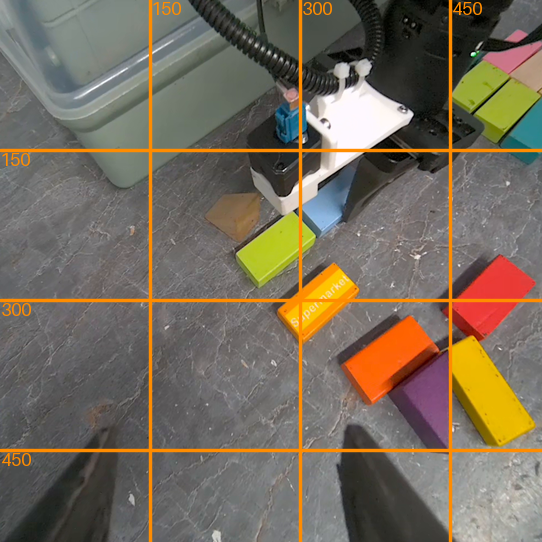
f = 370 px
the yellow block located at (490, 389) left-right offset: 17 cm right
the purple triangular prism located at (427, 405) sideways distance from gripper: 13 cm right
